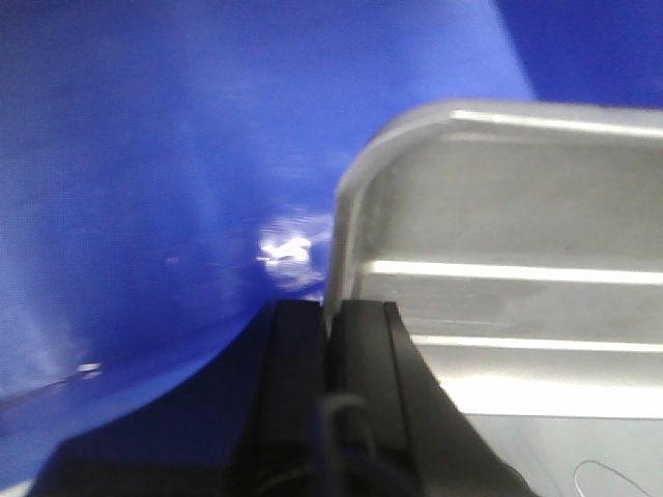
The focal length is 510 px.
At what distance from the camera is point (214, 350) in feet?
0.958

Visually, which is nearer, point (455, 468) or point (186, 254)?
point (455, 468)

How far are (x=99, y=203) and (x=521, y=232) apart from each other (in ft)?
0.888

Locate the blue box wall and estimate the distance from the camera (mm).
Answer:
(156, 155), 334 mm

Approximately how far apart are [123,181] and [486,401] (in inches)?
10.10

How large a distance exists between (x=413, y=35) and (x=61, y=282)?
293 millimetres

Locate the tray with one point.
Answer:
(518, 260)

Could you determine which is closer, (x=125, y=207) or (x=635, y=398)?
(x=635, y=398)

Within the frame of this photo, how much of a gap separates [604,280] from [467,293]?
0.123 ft

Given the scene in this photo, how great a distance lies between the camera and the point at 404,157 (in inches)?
4.17

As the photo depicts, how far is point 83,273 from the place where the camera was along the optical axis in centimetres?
30.8

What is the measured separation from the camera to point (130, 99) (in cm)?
34.5

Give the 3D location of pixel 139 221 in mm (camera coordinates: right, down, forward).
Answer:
(-112, -3, 320)

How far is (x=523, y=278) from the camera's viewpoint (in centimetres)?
13.9

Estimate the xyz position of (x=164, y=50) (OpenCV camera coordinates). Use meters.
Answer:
(-0.108, -0.122, 0.357)

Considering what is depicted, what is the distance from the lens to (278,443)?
7.6 centimetres

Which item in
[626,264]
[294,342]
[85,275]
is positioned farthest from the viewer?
[85,275]

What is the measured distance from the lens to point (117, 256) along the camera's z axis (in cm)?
31.3

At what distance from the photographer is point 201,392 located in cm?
7.8
